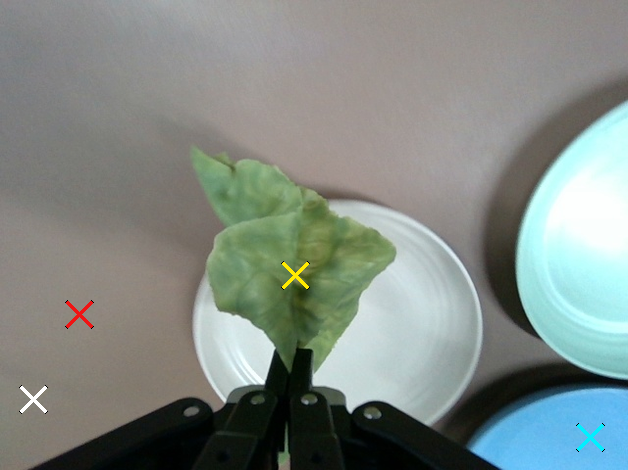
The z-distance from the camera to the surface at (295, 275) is 0.14 meters.
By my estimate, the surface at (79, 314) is 0.29 meters from the camera.
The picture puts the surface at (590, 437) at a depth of 0.31 meters.
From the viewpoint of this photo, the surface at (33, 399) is 0.32 meters away.
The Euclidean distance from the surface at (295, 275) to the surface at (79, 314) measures 0.24 meters.
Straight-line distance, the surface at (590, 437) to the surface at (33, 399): 0.46 meters.
